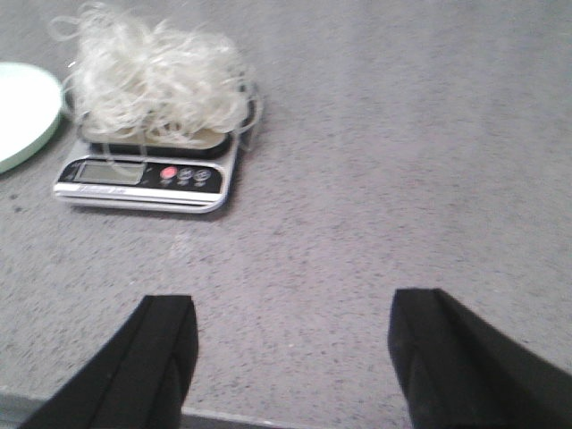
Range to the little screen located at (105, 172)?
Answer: 38.3cm.
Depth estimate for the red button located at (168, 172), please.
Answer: 38.2cm.
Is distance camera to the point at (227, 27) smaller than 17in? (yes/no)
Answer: No.
